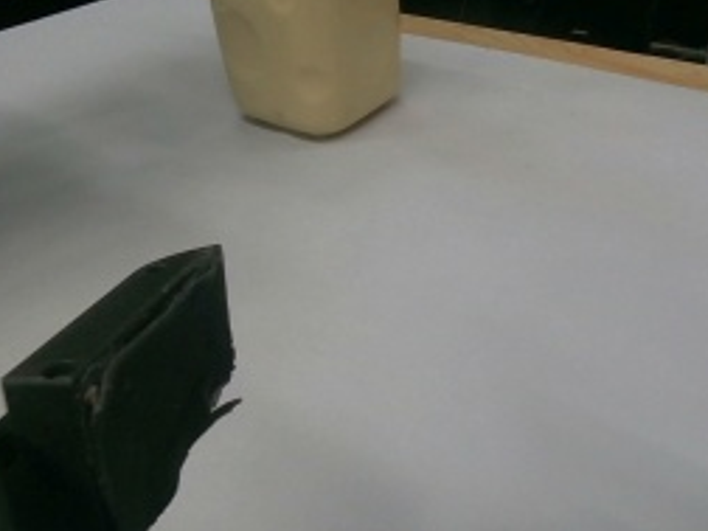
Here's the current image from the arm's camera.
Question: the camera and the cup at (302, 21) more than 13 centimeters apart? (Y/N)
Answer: Y.

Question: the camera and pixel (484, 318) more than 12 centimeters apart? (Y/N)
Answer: Y.

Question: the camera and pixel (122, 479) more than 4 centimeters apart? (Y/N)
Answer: Y.

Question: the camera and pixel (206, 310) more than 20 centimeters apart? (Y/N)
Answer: N.

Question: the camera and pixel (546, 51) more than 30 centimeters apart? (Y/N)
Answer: Y.

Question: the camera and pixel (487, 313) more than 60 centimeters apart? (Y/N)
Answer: N.

